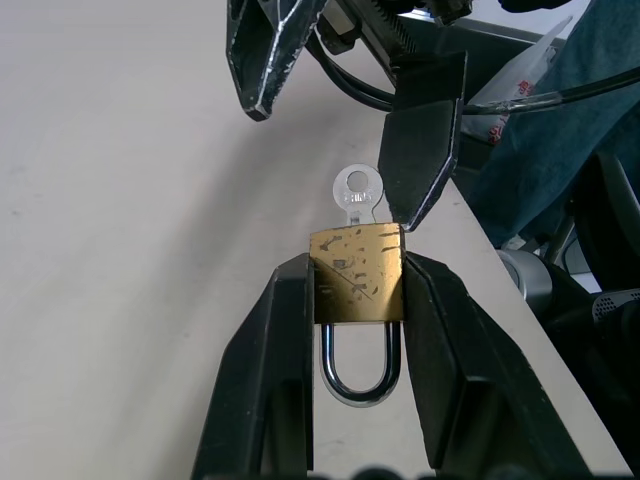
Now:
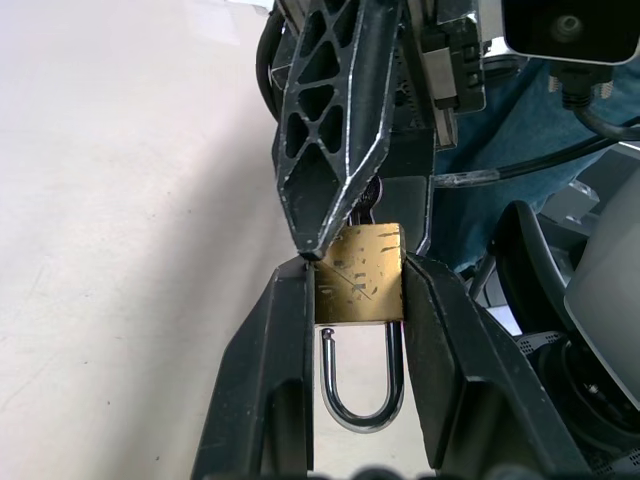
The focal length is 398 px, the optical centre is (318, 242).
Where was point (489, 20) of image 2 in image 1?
out of view
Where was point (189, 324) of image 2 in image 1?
[262, 266]
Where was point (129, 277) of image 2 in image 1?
[207, 225]
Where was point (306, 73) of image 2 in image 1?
moved
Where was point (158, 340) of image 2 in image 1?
[235, 279]
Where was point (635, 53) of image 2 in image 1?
out of view
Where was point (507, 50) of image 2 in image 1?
out of view
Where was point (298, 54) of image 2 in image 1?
out of view
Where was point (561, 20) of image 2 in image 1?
out of view
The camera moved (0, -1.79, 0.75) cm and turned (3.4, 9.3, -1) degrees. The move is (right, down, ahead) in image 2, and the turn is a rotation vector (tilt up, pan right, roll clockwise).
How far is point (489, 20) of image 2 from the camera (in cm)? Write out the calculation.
In image 1: out of view, so can't triangulate
Depth ≈ 12.4 cm
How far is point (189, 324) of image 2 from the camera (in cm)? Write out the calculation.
In image 1: (262, 266)
Lens distortion: small
Corrected for the turn = (262, 266) rotated by (-3.4, -9.3, 1) degrees = (193, 290)
Disparity in y = 290 - 324 = -34 px
Pixels from centre = 290 - 242 = 48 px
Depth = (focal length * move down - pixels from centre * move ahead) / disparity = (398 * (-1.79) - 48 * 0.75) / (-34) = (-712.42 - 36) / (-34) = -748.42 / (-34) = 22.0 cm
